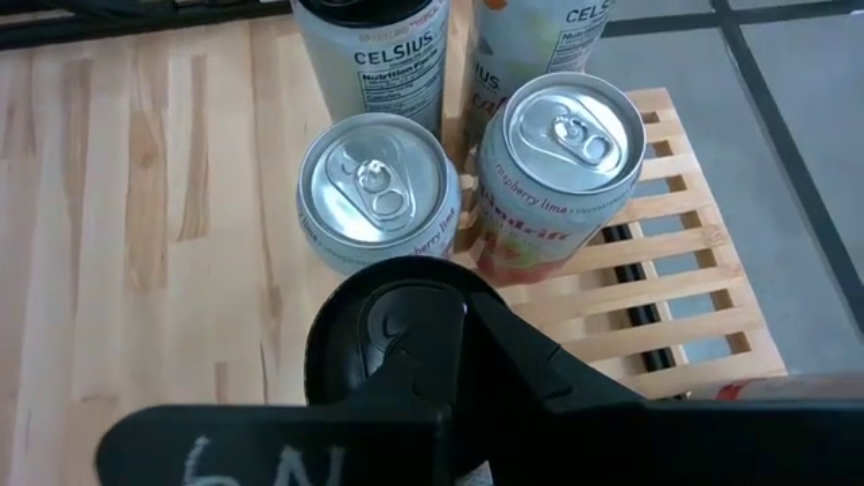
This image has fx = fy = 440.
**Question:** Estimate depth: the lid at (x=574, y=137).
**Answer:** 16.7 cm

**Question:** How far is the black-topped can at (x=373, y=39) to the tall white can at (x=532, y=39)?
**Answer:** 6.4 cm

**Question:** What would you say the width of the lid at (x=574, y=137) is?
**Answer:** 5.2 cm

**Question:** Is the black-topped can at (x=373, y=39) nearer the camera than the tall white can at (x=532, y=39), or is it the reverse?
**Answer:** The black-topped can

